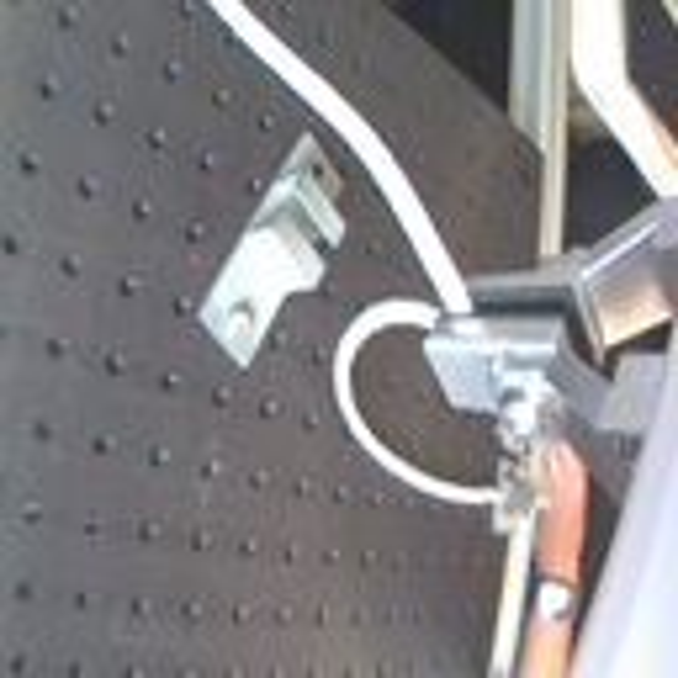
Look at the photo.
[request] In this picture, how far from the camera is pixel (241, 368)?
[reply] 252 millimetres
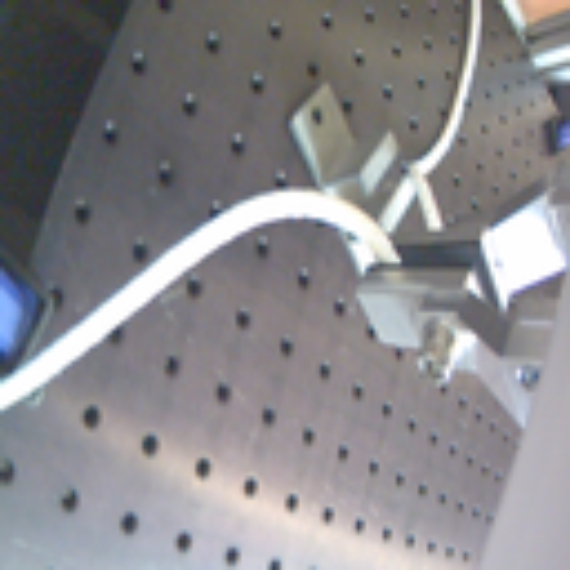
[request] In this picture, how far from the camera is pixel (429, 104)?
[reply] 279 millimetres
